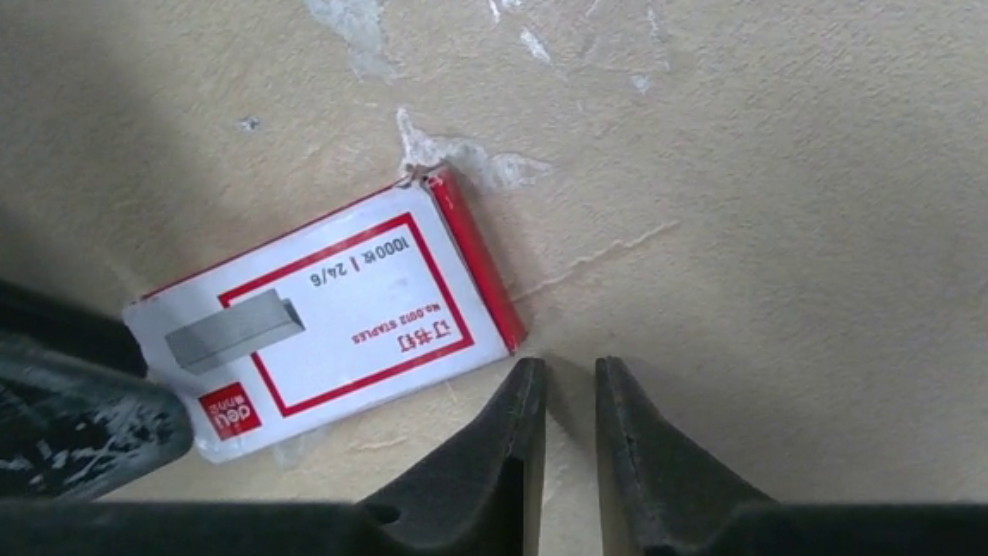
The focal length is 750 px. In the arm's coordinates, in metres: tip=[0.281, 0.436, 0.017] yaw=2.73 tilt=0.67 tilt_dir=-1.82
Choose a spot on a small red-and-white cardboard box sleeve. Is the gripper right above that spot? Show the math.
Small red-and-white cardboard box sleeve: at (346, 315)
Spot straight below the gripper: (571, 365)
Gap right in the image ≈ -0.040 m
Gap up in the image ≈ 0.013 m
Image right, in the arm's axes = (cos(yaw), sin(yaw)) = (cos(2.73), sin(2.73)) = (-0.916, 0.400)
Image up, in the arm's axes = (-sin(yaw), cos(yaw)) = (-0.400, -0.916)
Move = gap right × image right + gap up × image up = -0.040 × (-0.916, 0.400) + 0.013 × (-0.400, -0.916) = (0.031, -0.028) m
Target = tip + move = (0.281, 0.436) + (0.031, -0.028) = (0.312, 0.408) m
Length of the move = √(0.031² + (-0.028)²) = 0.042 m
Lined up (within 0.02 m)? 0.042 ≥ 0.02, so no
